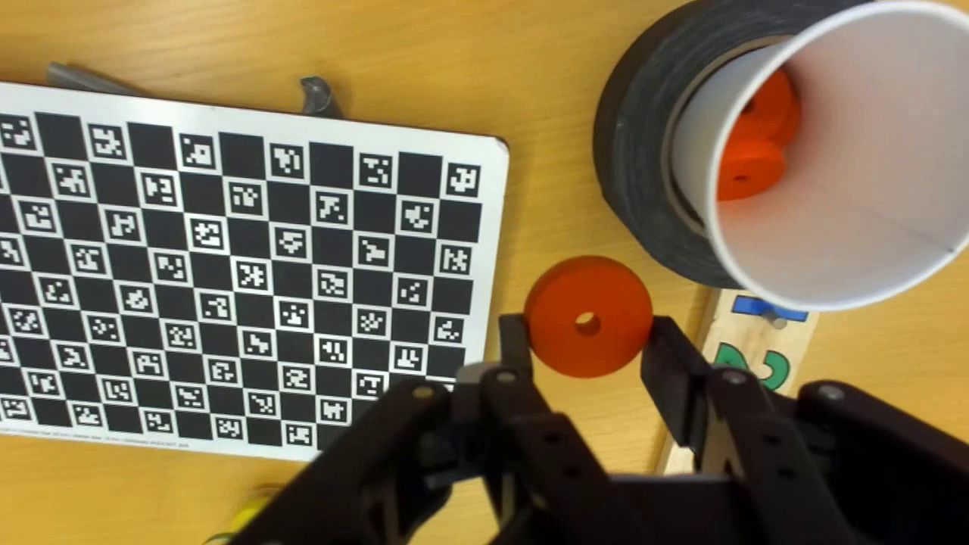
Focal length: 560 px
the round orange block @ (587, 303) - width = 3.6 centimeters.
